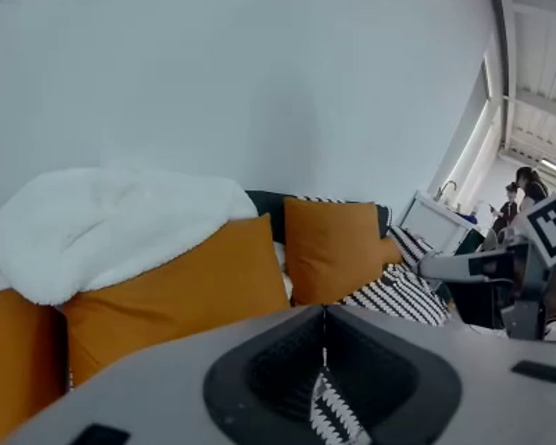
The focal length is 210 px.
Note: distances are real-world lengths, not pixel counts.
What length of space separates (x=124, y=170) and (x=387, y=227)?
132.6cm

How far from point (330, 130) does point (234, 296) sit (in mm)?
623

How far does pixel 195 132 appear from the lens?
48.8cm

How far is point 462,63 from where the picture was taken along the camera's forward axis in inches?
36.24

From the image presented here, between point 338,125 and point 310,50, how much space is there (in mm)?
290

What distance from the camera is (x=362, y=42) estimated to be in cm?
55.2

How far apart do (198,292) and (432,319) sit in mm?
999

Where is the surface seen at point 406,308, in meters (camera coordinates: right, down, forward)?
(0.556, 0.396, 0.800)

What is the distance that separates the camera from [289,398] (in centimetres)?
8.0

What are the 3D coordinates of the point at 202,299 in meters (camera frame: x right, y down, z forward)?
(-0.148, 0.149, 0.399)

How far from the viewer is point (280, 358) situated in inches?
2.94

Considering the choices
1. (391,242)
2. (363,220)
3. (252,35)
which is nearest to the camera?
(252,35)

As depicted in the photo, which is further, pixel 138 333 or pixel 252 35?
pixel 252 35

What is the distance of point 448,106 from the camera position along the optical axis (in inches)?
43.10

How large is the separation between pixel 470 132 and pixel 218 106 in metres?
3.77

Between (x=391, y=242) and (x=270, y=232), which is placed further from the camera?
(x=391, y=242)

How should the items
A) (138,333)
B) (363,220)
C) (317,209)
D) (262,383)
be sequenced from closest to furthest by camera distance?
(262,383) → (138,333) → (317,209) → (363,220)

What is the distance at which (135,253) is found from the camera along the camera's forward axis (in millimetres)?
354

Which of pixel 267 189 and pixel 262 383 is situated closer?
pixel 262 383

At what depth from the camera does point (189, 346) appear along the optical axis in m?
0.07

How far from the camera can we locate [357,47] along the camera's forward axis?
559 millimetres

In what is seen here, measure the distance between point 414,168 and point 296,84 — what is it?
1.16 m

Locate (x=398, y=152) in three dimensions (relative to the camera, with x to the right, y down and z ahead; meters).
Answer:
(0.676, -0.399, 1.027)
